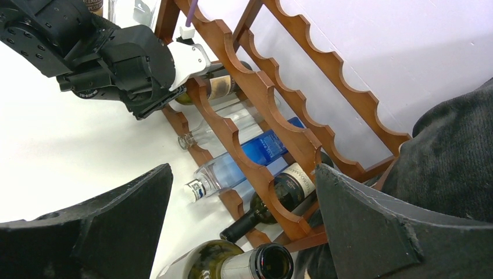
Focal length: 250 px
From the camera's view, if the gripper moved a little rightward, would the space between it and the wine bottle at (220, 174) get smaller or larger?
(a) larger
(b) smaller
a

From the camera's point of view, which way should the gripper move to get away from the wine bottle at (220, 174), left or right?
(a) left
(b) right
b

